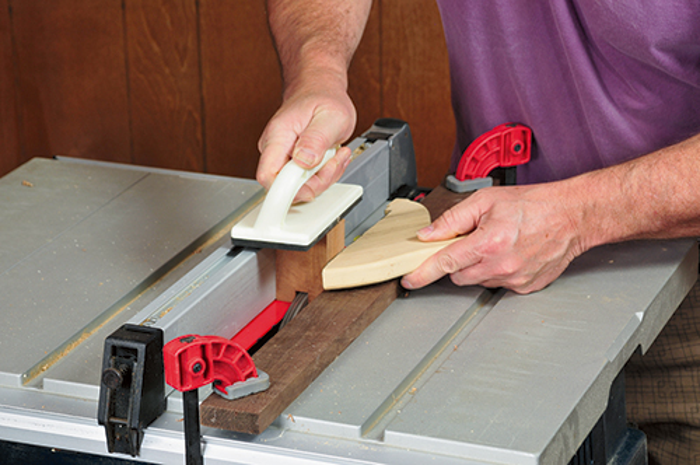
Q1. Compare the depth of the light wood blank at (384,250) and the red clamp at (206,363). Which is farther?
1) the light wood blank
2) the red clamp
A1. 1

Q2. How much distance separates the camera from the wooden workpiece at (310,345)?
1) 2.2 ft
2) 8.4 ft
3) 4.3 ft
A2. 3

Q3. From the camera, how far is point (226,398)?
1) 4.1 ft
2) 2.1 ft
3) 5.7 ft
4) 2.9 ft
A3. 1

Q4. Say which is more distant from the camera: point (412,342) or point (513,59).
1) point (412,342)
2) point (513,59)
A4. 2

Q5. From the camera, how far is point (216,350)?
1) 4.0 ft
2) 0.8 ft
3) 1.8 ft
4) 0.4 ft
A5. 1

